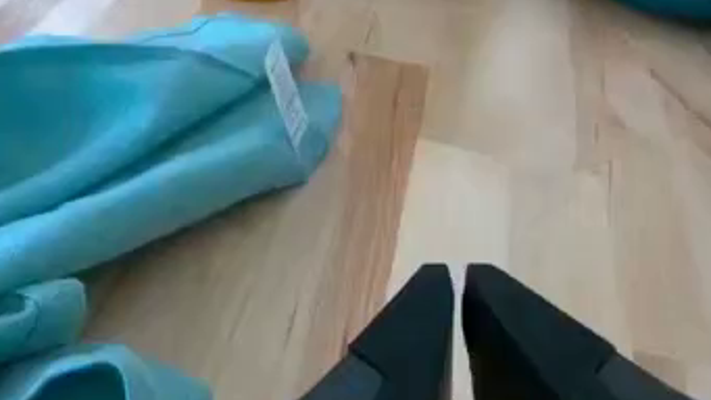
Query: How far off is the point at (609, 219) from whoever took this picture? Tell me briefly.
Result: Estimated at 0.300 metres.
Query: how far between the point at (382, 30) and the point at (13, 203)
Tell me briefly.
Result: Estimated: 0.246 metres.
Query: camera distance: the point at (380, 284) less than the point at (13, 203)? Answer yes or no.
Result: No.
Query: What's the distance to the point at (61, 34) from the camera position? Tell me briefly.
Result: Approximately 0.352 metres.
Query: Between the point at (330, 117) and the point at (609, 219), how far is it? Tell me briefly.
Result: Just about 0.137 metres.
Query: From the point at (380, 284), how far is the point at (61, 34)? Answer in a sentence.
Result: I get 0.221 metres.
Query: Which of these is closer to the viewer: the point at (382, 30) or the point at (330, 117)? Answer in a sentence.
Result: The point at (330, 117) is the nearer one.
